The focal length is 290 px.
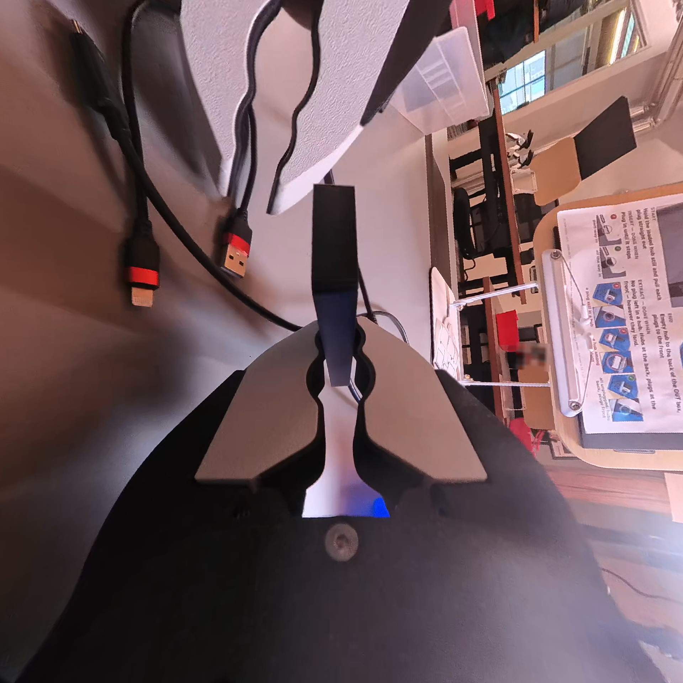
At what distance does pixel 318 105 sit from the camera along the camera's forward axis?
0.111 m

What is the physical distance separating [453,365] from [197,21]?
18.48 inches

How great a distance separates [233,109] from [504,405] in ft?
5.571

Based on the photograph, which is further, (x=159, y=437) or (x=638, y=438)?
(x=638, y=438)

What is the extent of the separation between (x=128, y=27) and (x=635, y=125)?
19.411 feet

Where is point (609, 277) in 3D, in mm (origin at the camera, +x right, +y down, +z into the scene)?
(335, -80, 359)

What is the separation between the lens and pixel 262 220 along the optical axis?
16.6cm

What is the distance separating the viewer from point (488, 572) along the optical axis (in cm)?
4.6

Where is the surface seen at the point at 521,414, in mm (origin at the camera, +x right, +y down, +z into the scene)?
(1092, 443, 1736)

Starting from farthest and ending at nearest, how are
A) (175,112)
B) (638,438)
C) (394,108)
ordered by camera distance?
(394,108) → (638,438) → (175,112)

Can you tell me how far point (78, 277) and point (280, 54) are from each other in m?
0.206

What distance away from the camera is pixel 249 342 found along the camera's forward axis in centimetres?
14.9

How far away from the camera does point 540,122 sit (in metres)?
4.101

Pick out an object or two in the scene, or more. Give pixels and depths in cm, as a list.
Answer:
- board (620,314): 35.3 cm
- dark USB hub (334,240): 6.5 cm

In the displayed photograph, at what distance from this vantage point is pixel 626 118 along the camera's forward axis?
4.651 ft

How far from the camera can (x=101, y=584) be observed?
1.88 inches

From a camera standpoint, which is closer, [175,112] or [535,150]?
[175,112]

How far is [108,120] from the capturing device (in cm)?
9.9
